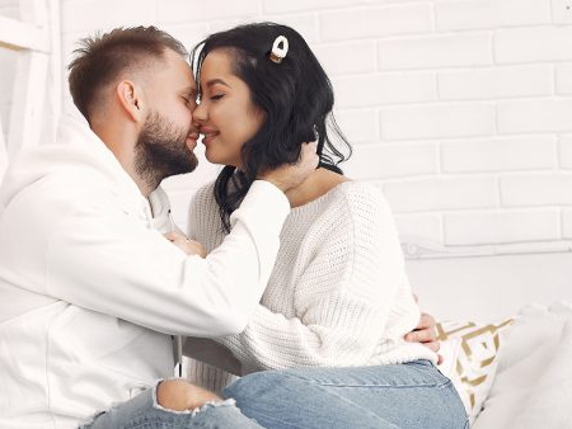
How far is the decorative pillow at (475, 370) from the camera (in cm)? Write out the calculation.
Edge pixels: (471, 321), (471, 421)
Physical size ≈ 22.9 cm
Size in the image = 421 − 321 = 100 px
Focal length ≈ 990 px
Depth = focal length × physical size ÷ size in the image = 990 × 22.9 ÷ 100 = 226.7 cm
